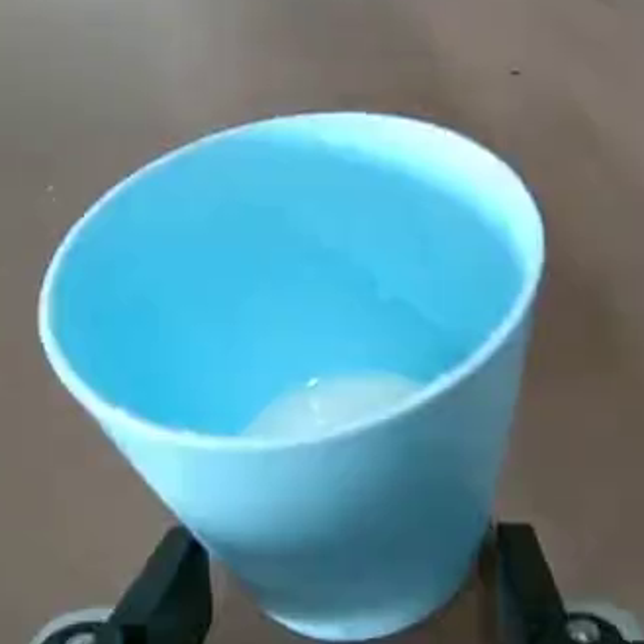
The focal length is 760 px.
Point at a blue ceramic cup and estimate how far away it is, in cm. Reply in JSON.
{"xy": [298, 376], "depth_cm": 17.2}
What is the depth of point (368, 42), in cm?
36.1
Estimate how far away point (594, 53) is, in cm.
33.3
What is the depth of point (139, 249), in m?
0.131
